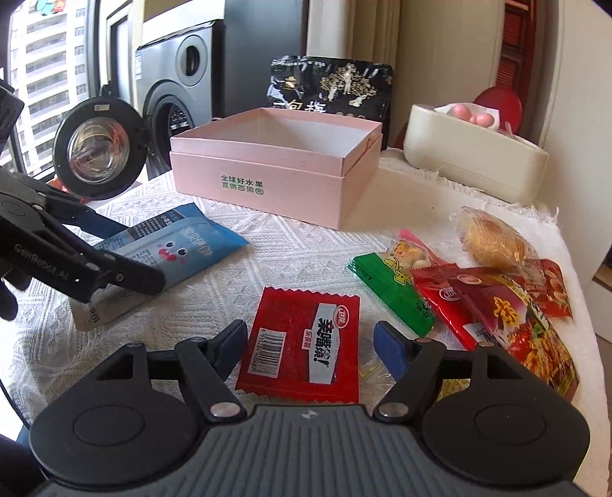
distance from camera to the wrapped bun at (x=493, y=240)? Use mm. -> 207 millimetres
Let me check the distance from the pink box at (x=275, y=168) to the surface at (x=157, y=449). Use mm. -> 230 millimetres
In this picture, how far from the camera is the pink box at (x=275, y=168)? Use mm. -> 239 millimetres
Which is farther from the spot the photo was taken from, the blue packet at (x=168, y=252) or the red snack packet at (x=306, y=344)? -> the blue packet
In terms of distance to the camera, which is greater: the surface at (x=238, y=162) or the green packet at (x=394, y=287)? -> the surface at (x=238, y=162)
what is distance of the surface at (x=225, y=225) to the camera
Use mm. -> 252 millimetres
Estimate the distance between the camera and the surface at (x=511, y=417). Use mm. -> 44 millimetres
Going by depth from the camera, is the surface at (x=273, y=180) the nearer one relative to the surface at (x=477, y=174)? Write 1 for yes and 0 for no. -> 1
